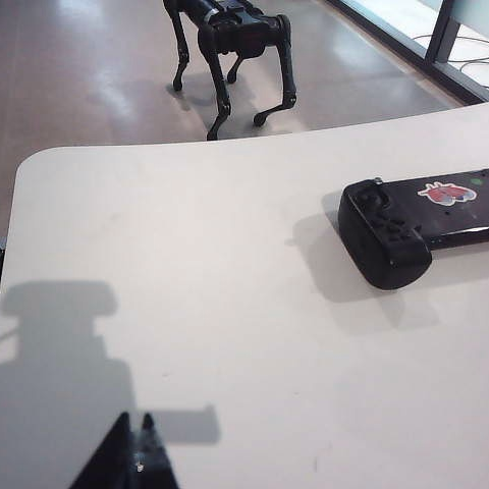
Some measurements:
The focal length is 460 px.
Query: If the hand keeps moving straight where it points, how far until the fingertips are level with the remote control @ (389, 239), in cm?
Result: That'd be 26.0 centimeters.
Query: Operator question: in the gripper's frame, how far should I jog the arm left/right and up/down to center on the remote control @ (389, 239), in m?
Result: Move 0.173 meters to the right and 0.094 meters down.
